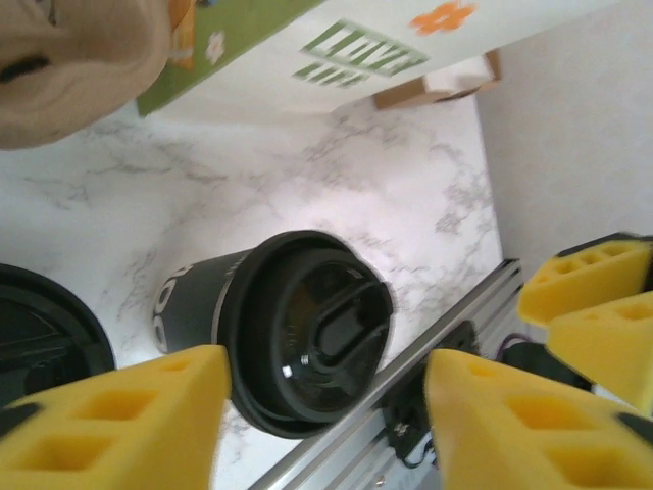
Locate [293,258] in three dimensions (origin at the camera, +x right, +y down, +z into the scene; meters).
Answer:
(-0.013, 0.006, 0.160)

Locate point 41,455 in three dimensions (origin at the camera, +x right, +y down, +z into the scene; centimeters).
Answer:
(-4.2, 3.1, 5.8)

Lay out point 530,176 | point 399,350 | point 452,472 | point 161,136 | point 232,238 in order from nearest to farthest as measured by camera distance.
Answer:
point 452,472, point 161,136, point 232,238, point 399,350, point 530,176

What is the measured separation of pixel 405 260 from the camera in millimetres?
425

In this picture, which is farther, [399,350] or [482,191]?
[482,191]

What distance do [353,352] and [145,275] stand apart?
0.13 m

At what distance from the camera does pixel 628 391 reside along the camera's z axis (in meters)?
0.14

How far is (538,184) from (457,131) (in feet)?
0.61

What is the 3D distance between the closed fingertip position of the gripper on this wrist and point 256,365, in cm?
5.9

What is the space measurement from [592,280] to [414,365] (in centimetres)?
26.6

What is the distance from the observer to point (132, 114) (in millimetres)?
231

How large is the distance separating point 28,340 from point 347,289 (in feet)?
0.37

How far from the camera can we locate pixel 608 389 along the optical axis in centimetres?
14.6

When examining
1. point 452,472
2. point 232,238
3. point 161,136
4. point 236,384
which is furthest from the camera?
point 232,238

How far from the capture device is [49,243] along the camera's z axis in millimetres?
198

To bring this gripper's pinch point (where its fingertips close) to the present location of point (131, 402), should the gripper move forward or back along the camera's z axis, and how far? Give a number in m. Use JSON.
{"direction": "back", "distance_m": 0.024}

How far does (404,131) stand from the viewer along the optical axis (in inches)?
17.27

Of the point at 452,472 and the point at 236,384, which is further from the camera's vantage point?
the point at 236,384

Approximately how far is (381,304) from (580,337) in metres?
0.08

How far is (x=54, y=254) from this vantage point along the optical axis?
0.20 meters

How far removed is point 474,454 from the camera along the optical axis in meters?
0.07

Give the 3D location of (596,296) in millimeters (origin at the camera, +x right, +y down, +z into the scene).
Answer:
(129, 25, 188)

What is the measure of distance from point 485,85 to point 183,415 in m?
0.53

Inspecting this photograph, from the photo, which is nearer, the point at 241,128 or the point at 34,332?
the point at 34,332

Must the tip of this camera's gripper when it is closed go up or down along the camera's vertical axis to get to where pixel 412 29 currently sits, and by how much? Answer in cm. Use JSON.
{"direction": "up", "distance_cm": 12.2}

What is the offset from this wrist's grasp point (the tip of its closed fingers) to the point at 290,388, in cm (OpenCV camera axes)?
(-1.4, 2.4, 5.3)

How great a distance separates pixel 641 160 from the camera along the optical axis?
1.734ft
